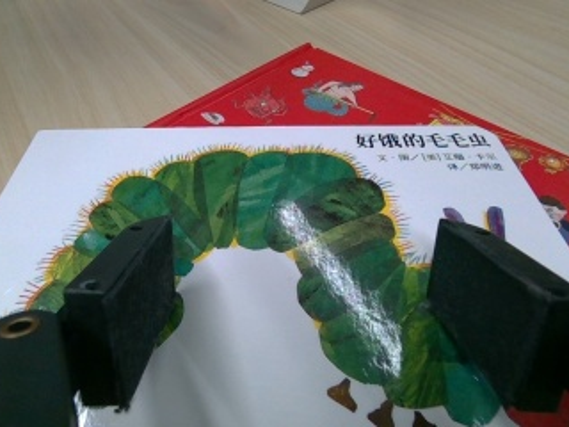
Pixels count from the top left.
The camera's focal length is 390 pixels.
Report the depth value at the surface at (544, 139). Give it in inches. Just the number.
7.3
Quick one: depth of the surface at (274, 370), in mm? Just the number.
92
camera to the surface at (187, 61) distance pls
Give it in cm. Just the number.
23.3
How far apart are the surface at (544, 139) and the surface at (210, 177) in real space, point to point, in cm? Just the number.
15.7
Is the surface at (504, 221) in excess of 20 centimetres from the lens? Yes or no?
no
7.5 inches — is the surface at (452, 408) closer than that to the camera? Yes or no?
yes
